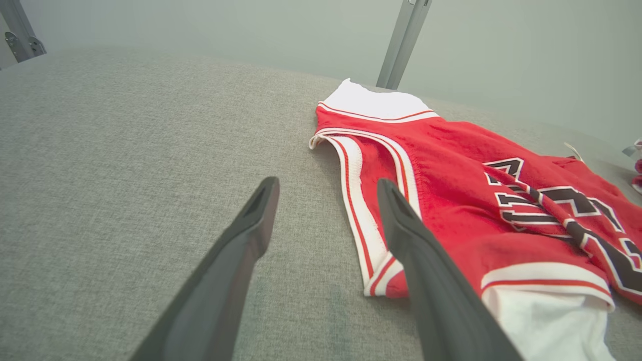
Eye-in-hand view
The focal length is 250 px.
Q: In the actual world, the point at (282,208) is how far from the point at (256,295), in cm?
A: 6.2
Q: Where along the depth axis is the point at (540,272), counting from the camera, in cm?
A: 14.7
Q: Which object has the greater depth, the point at (387,136) or the point at (256,295)?
A: point at (387,136)
Q: Looking at this photo, is the point at (89,229) or the point at (567,117) farther from where the picture was taken?
A: point at (567,117)
Q: Give me the depth of the point at (282,208). Answer in cm.
A: 18.4
Q: How far is the point at (149,38) located from the point at (540,272), in cm?
A: 89.2
